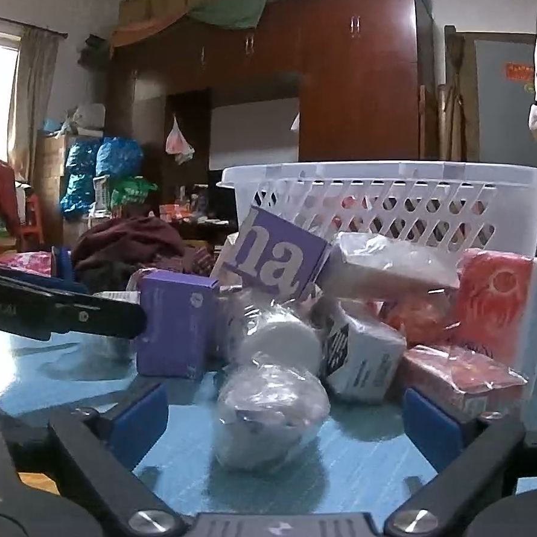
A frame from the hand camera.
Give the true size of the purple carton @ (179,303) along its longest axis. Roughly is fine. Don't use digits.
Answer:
Five centimetres
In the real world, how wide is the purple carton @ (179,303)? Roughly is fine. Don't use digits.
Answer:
Four centimetres
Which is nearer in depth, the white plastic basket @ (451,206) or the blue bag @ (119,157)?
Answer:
The white plastic basket
